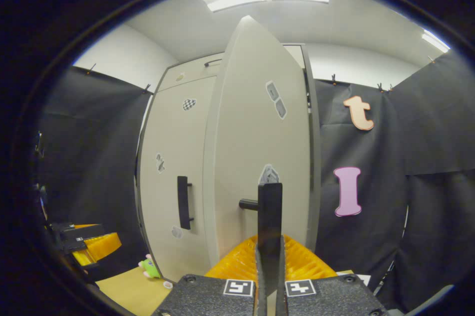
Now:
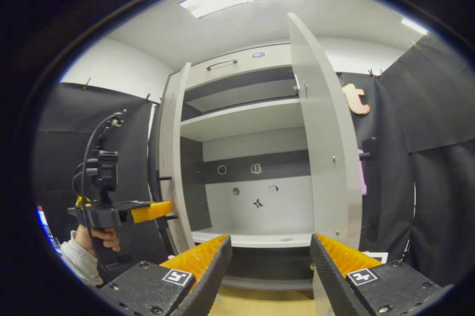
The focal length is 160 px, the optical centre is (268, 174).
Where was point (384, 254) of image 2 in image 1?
[366, 278]
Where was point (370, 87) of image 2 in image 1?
[377, 102]
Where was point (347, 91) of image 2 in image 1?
[352, 104]
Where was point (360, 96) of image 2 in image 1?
[366, 111]
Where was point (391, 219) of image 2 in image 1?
[378, 240]
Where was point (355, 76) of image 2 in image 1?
[363, 88]
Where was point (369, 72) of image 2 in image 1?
[379, 86]
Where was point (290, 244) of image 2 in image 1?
hidden
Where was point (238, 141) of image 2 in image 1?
hidden
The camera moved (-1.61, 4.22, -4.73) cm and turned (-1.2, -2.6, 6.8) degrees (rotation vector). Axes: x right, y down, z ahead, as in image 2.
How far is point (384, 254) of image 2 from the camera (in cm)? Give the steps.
In image 1: (366, 278)
Lens distortion: too large to triangulate
Depth by eye: about 52.1 cm
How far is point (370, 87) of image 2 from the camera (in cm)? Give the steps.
In image 1: (377, 102)
Lens distortion: too large to triangulate
Depth by eye: about 82.7 cm
